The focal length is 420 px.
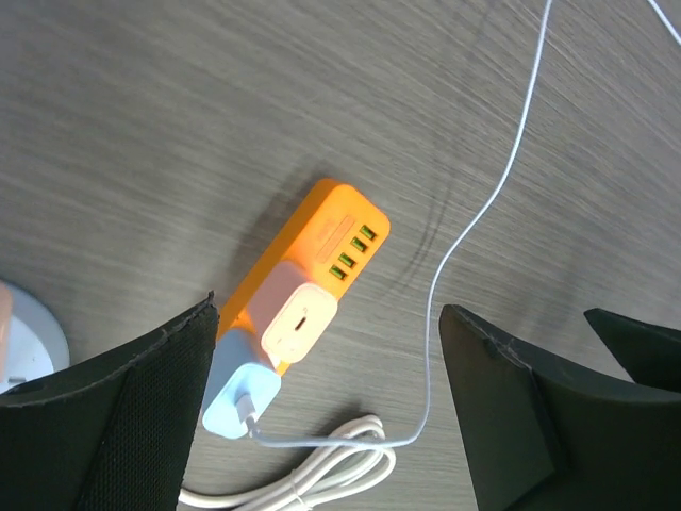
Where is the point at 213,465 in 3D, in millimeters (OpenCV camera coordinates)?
(-94, 152, 302)

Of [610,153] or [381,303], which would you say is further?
[610,153]

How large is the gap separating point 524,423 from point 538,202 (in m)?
0.306

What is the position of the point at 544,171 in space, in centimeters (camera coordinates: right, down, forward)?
(16.7, -7.1, 34.3)

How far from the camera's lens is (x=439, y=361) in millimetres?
358

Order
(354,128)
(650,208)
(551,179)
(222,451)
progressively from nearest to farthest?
(354,128)
(222,451)
(551,179)
(650,208)

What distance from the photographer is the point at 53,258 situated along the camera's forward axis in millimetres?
227

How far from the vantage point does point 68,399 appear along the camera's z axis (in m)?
0.065

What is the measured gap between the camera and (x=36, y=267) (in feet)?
0.738

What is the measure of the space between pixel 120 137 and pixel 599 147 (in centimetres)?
37.0

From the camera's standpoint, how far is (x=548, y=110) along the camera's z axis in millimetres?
327

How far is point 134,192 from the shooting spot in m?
0.233

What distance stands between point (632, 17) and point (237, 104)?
12.80 inches

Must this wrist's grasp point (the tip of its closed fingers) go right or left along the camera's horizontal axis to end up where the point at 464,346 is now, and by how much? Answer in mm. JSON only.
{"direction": "right", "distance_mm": 39}

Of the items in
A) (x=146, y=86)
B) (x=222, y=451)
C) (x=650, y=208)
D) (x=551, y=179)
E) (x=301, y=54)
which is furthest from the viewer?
(x=650, y=208)

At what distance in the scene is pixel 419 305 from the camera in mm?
333

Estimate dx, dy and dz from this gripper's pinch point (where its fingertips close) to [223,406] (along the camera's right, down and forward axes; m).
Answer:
(-0.056, 0.057, 0.061)

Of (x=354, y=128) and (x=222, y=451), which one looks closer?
(x=354, y=128)

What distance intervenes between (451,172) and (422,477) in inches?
11.14

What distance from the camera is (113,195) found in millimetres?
229

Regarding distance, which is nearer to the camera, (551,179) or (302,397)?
(302,397)

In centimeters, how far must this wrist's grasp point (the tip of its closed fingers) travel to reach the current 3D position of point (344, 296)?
15.5

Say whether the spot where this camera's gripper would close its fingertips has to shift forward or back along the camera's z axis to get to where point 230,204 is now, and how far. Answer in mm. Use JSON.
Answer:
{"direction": "forward", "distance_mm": 106}

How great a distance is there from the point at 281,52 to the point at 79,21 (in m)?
0.102

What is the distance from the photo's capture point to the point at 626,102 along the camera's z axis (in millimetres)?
356

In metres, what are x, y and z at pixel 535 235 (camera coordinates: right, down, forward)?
(0.168, -0.019, 0.360)

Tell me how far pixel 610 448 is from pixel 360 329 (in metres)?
0.260
